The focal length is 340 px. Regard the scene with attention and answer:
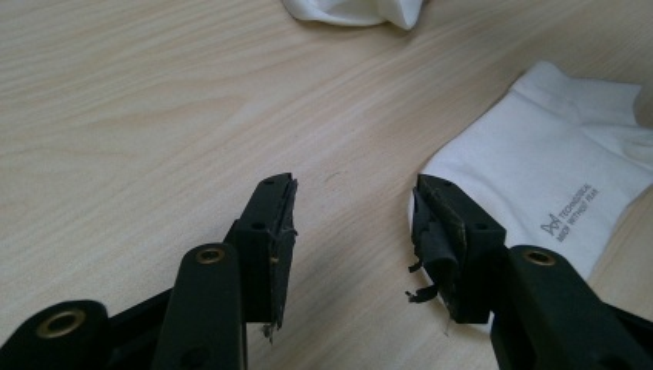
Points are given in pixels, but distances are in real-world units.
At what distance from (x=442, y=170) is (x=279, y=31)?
12.2 centimetres

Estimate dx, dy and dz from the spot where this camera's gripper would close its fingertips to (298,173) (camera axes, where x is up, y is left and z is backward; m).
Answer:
(0.013, 0.022, -0.033)

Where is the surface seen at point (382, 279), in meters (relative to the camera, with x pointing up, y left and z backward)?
(-0.036, -0.022, -0.129)

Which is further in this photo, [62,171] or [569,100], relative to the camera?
[569,100]

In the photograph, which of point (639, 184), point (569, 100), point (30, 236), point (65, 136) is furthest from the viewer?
point (569, 100)

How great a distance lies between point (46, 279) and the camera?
11.1cm

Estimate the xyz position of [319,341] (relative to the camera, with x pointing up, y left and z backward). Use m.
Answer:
(-0.054, 0.002, -0.115)

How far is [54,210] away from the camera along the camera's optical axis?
123 mm

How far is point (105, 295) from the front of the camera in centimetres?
11.1

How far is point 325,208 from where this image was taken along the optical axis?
140mm

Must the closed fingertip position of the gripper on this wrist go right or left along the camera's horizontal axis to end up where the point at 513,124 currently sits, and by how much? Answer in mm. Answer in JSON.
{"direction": "right", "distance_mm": 91}

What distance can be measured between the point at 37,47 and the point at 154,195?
103mm

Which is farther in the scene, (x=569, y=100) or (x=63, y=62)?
(x=569, y=100)

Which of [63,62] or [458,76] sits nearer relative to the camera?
[63,62]

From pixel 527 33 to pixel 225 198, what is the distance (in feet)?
0.774

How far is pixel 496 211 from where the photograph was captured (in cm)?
14.7

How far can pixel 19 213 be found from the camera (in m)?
0.120

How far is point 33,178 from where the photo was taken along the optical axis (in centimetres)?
12.7

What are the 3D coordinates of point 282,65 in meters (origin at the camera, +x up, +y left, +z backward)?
(0.064, 0.024, -0.179)

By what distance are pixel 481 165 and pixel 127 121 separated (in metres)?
0.164

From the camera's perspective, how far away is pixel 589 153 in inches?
7.12

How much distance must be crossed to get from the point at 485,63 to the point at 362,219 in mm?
141

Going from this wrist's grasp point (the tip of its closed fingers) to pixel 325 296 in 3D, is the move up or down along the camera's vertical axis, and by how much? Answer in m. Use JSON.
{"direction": "down", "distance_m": 0.033}

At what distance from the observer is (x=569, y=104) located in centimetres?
19.4

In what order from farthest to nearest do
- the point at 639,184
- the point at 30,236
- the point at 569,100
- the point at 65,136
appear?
the point at 569,100 → the point at 639,184 → the point at 65,136 → the point at 30,236

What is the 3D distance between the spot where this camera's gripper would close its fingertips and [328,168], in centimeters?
4.1

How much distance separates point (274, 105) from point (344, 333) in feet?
0.352
